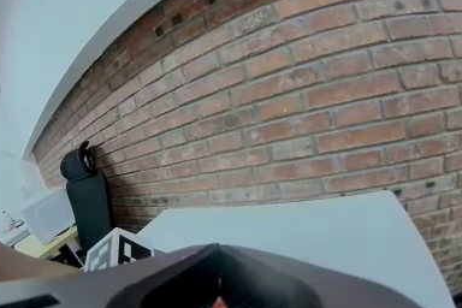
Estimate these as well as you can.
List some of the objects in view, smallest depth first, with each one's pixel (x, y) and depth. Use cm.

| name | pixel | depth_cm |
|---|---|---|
| white box | [119, 246] | 16.9 |
| black office chair | [87, 190] | 72.6 |

